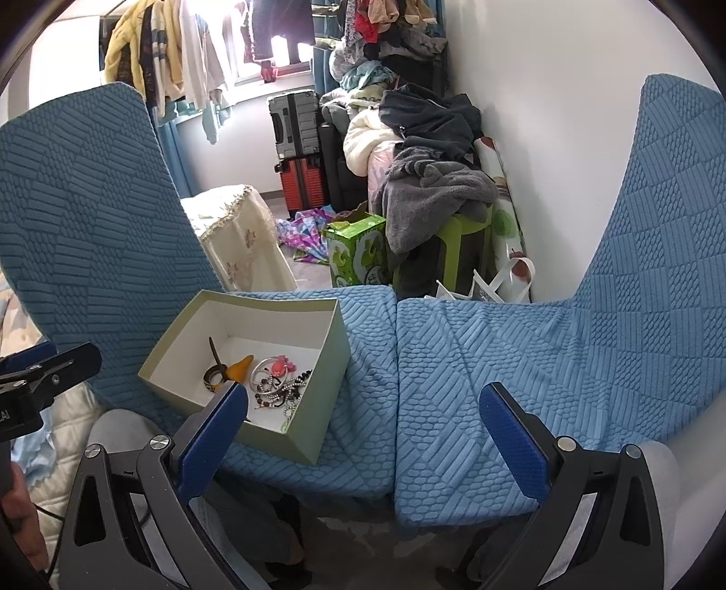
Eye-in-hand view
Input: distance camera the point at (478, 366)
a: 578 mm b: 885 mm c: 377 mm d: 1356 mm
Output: c
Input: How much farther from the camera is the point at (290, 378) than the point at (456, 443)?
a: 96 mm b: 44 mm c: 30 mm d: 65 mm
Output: a
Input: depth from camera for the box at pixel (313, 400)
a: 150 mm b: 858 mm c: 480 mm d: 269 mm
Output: d
